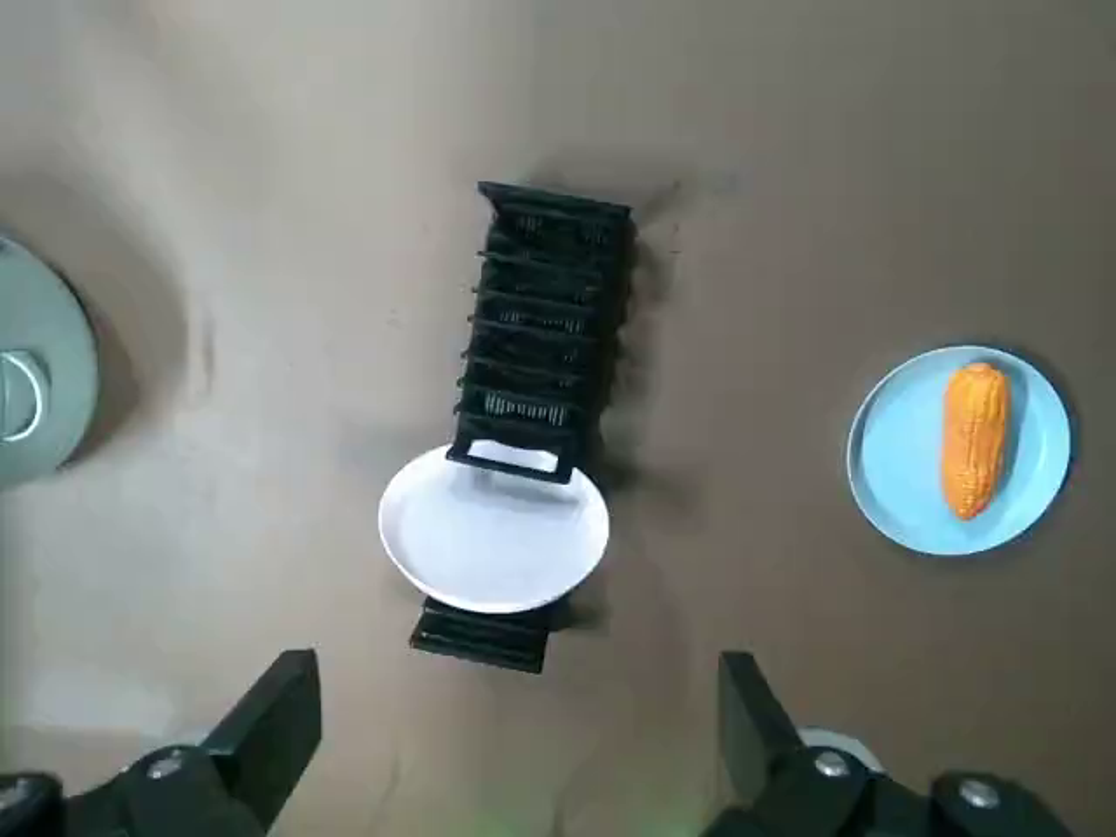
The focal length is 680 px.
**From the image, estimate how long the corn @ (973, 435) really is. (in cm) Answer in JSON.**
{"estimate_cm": 13.6}

